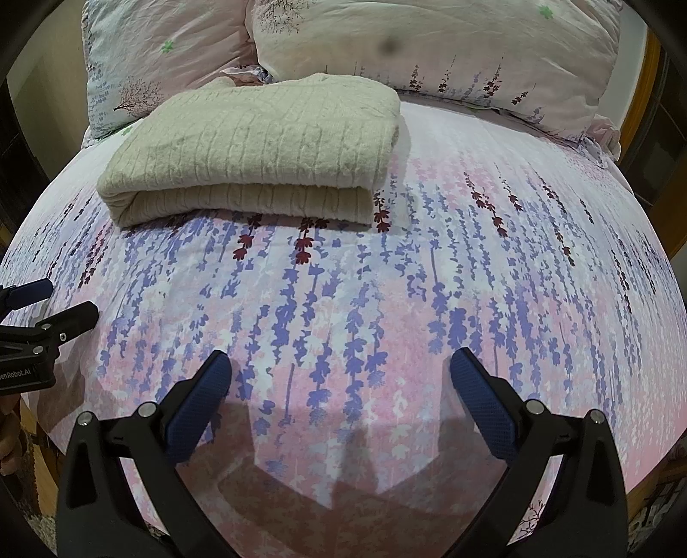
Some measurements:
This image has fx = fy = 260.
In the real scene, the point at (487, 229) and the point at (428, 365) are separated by 10.3cm, point to point.
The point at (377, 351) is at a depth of 11.5cm.
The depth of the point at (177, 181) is 12.6cm.
